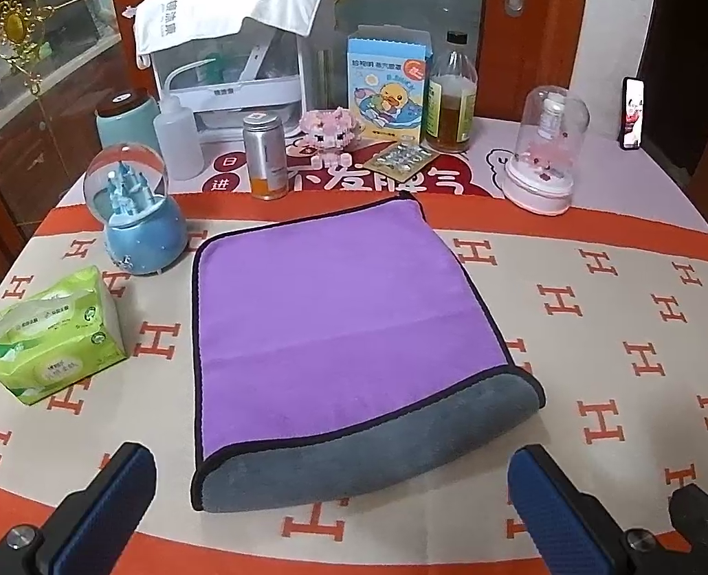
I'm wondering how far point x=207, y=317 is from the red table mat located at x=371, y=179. 31.5cm
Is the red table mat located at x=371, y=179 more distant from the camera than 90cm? no
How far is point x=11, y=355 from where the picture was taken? Looks like 30.4cm.
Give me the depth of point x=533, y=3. The camera is 61.3cm from point x=533, y=3.
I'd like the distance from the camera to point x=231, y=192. I'd say 57.5cm.
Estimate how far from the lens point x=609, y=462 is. Looks like 30.9cm.
